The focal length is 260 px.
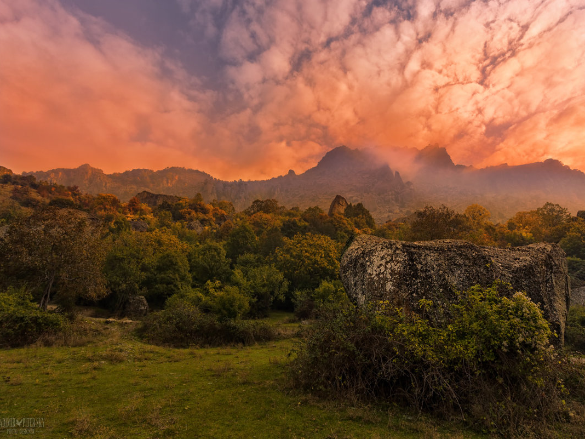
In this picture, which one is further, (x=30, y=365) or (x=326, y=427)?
(x=30, y=365)

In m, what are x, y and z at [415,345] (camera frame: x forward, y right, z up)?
(6.59, 3.15, -3.21)

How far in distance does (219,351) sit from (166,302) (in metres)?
12.5

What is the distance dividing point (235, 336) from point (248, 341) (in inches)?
40.8

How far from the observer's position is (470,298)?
274 inches

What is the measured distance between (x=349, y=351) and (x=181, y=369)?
738 cm

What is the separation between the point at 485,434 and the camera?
5602mm

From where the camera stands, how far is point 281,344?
17342mm

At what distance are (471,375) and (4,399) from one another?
12.3m

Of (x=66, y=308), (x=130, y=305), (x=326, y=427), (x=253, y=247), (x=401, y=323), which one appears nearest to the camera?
(x=326, y=427)

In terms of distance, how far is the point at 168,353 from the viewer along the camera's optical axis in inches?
541

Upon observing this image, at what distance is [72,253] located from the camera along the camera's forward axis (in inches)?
725

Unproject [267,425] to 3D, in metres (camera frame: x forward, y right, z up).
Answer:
(5.93, -0.56, -4.66)

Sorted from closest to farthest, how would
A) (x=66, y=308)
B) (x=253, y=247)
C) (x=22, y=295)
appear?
(x=22, y=295), (x=66, y=308), (x=253, y=247)

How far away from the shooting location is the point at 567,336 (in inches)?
693

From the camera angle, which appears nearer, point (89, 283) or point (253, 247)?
point (89, 283)

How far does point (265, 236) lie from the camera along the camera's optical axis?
53315mm

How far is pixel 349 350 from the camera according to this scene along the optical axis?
7.57 metres

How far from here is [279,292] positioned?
32384mm

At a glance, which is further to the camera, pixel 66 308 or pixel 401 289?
pixel 66 308

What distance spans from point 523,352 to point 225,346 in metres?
15.2

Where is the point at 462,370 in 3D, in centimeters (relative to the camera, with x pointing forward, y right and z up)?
(655, 434, -386)

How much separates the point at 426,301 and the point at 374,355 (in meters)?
2.19
